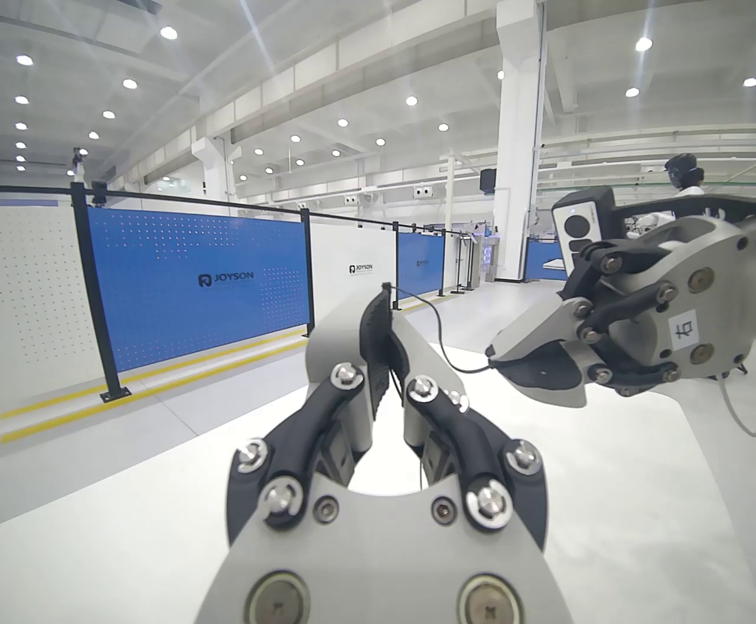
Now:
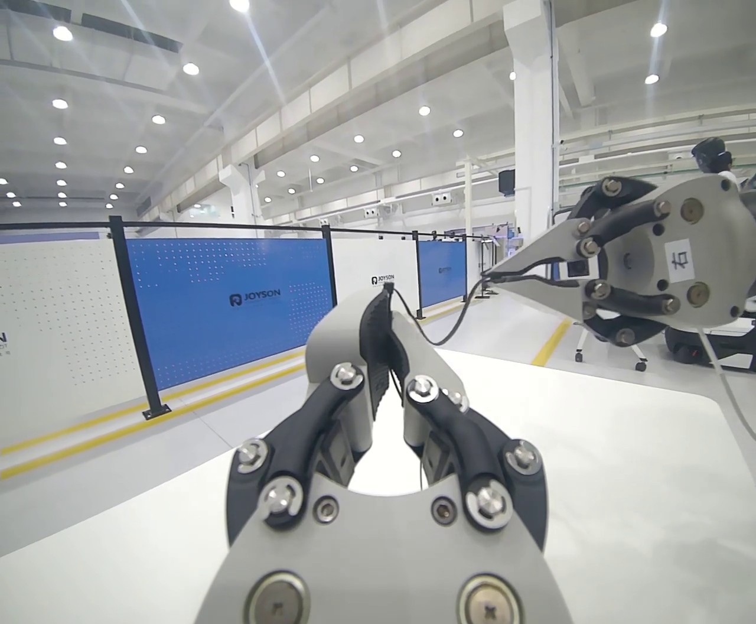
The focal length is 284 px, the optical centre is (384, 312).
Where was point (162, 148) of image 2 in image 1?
[131, 115]
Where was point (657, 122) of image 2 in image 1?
[633, 134]
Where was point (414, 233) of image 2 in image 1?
[395, 224]
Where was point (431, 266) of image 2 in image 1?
[409, 259]
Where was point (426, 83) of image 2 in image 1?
[415, 73]
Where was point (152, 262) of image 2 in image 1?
[115, 235]
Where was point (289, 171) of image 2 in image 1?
[268, 149]
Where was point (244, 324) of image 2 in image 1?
[214, 306]
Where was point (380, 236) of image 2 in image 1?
[360, 225]
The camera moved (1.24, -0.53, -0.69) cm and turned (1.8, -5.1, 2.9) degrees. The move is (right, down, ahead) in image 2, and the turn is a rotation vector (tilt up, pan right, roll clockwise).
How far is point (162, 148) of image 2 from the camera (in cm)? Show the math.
In image 1: (131, 115)
Lens distortion: too large to triangulate
Estimated depth ≈ 506.7 cm
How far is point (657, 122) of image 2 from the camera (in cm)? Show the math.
In image 1: (633, 134)
Lens distortion: too large to triangulate
Estimated depth ≈ 400.0 cm
